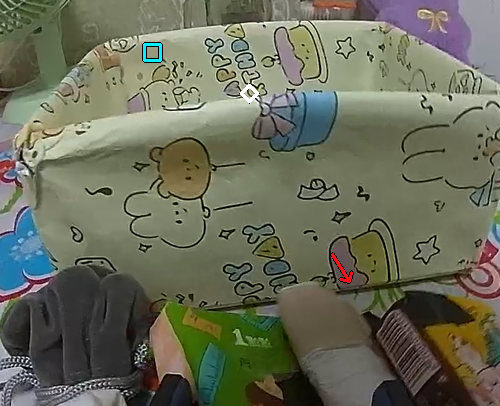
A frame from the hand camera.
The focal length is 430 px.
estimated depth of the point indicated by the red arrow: 186mm.
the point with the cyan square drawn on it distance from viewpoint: 260mm.
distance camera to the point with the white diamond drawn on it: 280mm.
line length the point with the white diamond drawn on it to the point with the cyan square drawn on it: 69mm.
